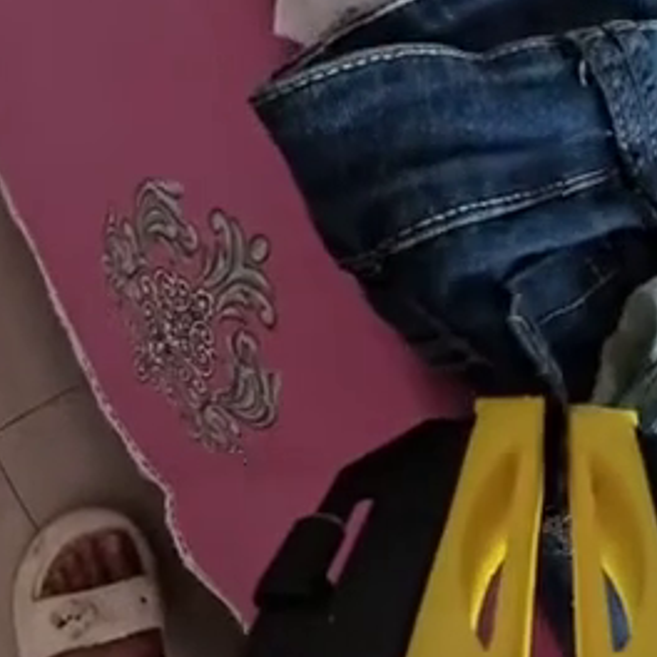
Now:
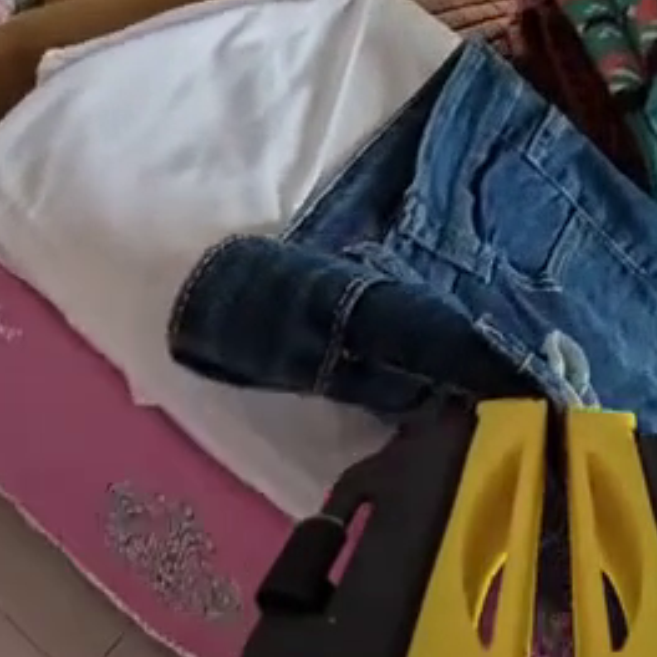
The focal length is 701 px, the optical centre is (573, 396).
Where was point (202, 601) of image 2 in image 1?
[208, 391]
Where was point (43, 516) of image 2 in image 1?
[26, 204]
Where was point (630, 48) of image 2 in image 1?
out of view
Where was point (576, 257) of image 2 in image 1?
out of view
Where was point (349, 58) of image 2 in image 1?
out of view
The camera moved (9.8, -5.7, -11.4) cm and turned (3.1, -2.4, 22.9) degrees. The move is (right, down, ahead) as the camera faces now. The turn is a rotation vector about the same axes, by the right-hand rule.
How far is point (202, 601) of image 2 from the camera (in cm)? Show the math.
Same point in image 1: (208, 391)
Lens distortion: too large to triangulate
Estimated depth ≈ 40.8 cm
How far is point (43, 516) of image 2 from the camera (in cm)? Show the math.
Same point in image 1: (26, 204)
Lens distortion: too large to triangulate
Estimated depth ≈ 44.6 cm
